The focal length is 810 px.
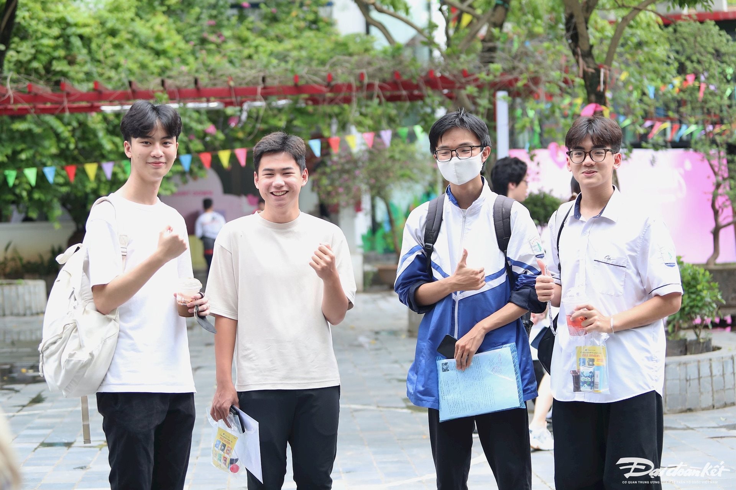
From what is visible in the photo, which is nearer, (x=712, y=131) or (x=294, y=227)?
(x=294, y=227)

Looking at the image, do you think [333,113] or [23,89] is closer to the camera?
[23,89]

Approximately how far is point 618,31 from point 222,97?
190 inches

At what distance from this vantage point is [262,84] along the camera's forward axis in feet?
31.4

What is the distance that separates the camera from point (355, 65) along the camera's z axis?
9.58 meters

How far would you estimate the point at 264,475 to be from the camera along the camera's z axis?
126 inches

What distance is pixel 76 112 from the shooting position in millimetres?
10656

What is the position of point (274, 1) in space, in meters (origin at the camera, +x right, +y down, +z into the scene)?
(-2.12, -5.52, 18.36)

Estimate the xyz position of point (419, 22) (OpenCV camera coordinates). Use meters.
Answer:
(1.21, -5.21, 18.89)

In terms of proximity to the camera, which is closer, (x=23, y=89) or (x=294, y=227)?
(x=294, y=227)

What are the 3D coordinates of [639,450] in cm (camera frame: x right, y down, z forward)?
(103, 78, 308)

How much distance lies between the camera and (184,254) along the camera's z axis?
3.34m

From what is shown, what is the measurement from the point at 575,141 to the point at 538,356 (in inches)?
41.7

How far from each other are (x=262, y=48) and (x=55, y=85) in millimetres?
4152

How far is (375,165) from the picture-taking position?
16266 millimetres

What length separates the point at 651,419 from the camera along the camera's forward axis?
10.3ft

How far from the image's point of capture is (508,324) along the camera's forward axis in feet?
10.8

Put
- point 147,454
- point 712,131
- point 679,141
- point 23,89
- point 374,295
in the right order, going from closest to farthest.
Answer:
point 147,454, point 23,89, point 712,131, point 679,141, point 374,295

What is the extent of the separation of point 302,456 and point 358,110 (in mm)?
7633

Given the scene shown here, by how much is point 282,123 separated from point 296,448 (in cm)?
1009

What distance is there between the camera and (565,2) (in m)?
7.07

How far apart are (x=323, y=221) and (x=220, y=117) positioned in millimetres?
13232

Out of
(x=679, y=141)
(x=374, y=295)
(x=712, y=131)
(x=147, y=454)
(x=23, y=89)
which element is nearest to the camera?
(x=147, y=454)
